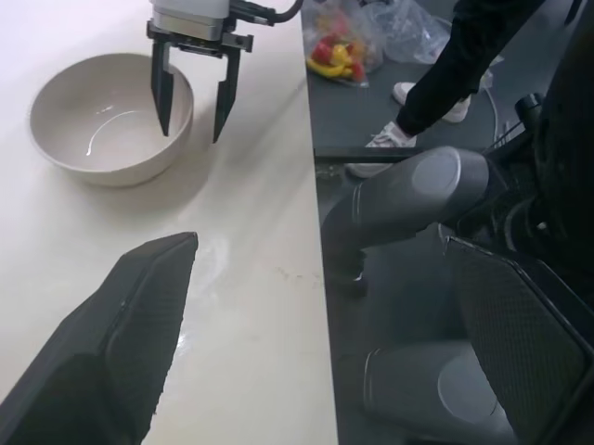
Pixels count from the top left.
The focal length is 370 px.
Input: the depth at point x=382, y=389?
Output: ~41.0 centimetres
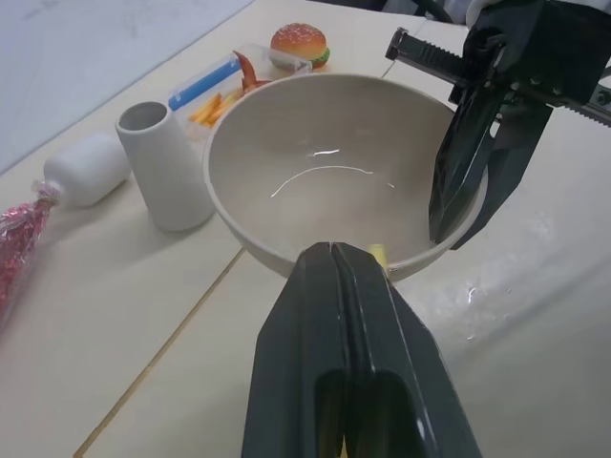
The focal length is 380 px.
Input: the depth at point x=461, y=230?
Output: ~14.9 centimetres
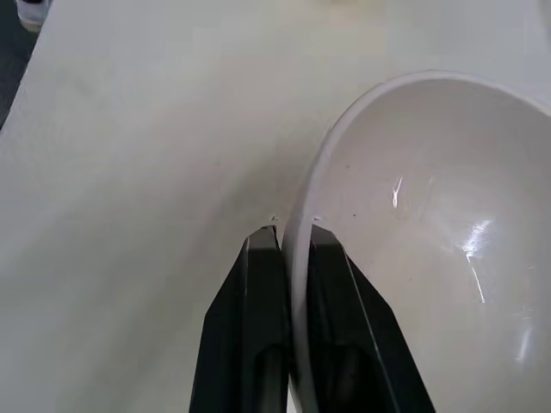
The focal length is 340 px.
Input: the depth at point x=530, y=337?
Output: ~14.2 centimetres
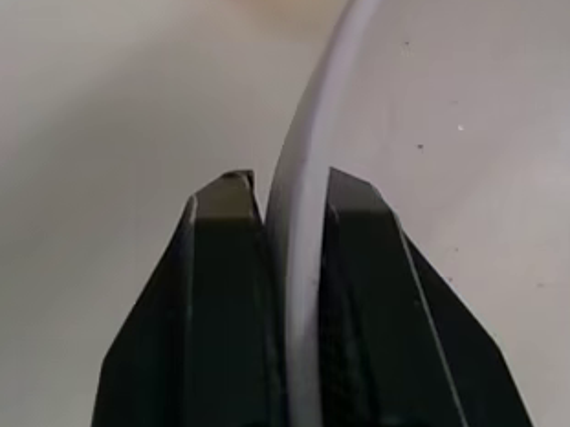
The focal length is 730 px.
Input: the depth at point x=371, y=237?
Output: ~7.1 centimetres
